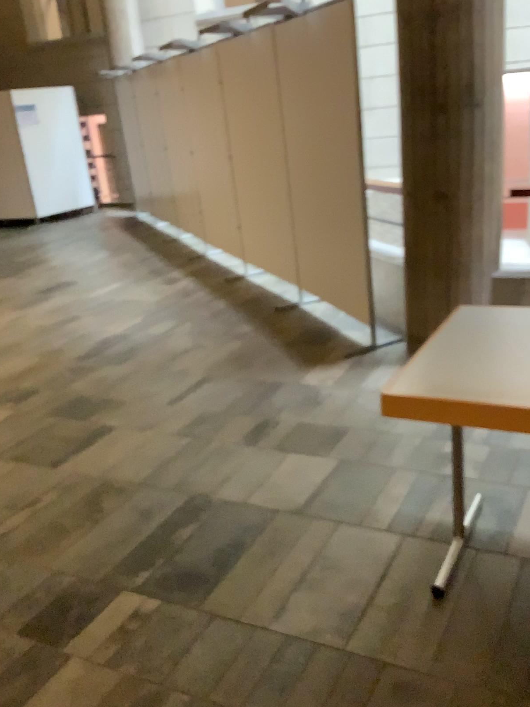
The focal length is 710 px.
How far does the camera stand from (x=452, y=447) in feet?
7.93

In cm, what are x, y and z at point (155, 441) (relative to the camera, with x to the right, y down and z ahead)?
(-54, 43, 351)

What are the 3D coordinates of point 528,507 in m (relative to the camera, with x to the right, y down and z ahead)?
(0.98, 0.57, 2.60)

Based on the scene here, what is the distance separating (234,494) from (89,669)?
3.30 feet

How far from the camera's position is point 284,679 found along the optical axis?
196 centimetres

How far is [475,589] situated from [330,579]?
467 mm

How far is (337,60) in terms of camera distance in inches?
161

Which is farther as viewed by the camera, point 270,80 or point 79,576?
point 270,80

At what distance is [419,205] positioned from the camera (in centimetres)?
386

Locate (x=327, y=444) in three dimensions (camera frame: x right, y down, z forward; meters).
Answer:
(0.29, 0.42, 3.28)

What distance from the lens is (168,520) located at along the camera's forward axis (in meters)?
2.80

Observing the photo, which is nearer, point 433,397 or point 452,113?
point 433,397

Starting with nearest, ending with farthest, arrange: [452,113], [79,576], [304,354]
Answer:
[79,576], [452,113], [304,354]

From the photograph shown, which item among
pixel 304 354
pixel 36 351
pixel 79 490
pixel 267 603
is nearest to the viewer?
pixel 267 603

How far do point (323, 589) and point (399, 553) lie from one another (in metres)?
0.32

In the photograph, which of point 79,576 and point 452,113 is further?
point 452,113

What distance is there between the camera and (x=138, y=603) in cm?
234

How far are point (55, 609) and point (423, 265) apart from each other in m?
2.61

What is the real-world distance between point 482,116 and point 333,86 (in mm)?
1032

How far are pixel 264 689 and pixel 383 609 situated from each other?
18.2 inches

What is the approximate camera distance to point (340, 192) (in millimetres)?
4421

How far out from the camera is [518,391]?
1.83m

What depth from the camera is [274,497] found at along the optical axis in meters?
2.89
